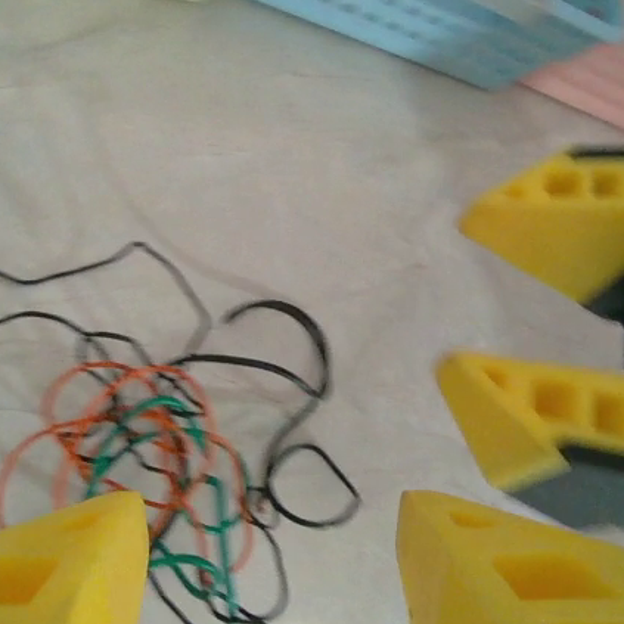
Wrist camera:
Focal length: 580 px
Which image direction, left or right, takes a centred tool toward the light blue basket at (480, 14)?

Right.

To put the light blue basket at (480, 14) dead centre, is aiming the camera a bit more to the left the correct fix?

No.

